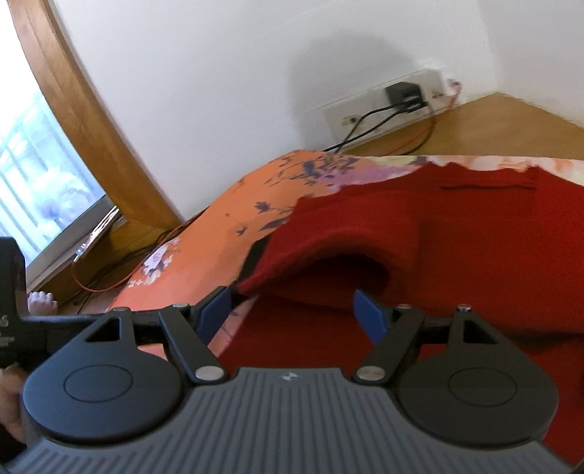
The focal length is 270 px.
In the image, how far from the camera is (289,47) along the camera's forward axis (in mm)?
373

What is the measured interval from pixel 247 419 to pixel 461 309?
0.275ft

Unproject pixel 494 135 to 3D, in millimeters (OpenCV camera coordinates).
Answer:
(340, -157, 343)

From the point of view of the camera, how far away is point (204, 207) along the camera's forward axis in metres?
0.508

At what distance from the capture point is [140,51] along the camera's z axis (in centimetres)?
32.5

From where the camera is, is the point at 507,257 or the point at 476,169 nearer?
the point at 507,257

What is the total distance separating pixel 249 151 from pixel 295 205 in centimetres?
16.9

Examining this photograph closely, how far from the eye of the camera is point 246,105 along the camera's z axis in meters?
0.419

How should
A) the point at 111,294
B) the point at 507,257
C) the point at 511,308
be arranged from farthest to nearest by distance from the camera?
the point at 111,294, the point at 507,257, the point at 511,308

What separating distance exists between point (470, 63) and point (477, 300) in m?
0.525

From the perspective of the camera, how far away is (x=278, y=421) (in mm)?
42

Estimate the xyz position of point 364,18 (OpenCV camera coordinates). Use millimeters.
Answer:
(126, -365, 352)

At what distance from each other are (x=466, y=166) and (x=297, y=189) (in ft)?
0.816

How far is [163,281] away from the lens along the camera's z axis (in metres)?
0.400

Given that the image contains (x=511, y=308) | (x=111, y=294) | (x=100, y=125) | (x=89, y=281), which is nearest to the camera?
(x=511, y=308)

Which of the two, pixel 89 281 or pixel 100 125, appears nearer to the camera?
pixel 100 125

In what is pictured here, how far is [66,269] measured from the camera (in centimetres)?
51.9

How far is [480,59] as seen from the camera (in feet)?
1.314

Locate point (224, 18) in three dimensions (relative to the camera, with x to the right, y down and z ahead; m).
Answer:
(-0.106, -0.334, 0.326)

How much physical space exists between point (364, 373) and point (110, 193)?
544 millimetres

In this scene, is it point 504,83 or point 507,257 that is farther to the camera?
point 504,83

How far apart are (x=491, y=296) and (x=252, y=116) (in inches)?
16.67

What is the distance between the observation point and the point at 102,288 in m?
0.508
